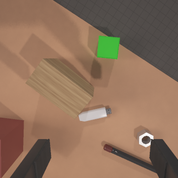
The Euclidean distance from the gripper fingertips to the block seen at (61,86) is 68 mm.
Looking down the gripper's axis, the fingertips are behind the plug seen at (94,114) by 78 mm.
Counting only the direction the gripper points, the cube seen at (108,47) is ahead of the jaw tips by 64 mm.
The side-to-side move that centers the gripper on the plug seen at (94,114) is 7 mm to the left.
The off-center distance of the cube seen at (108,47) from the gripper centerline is 9 mm to the right.
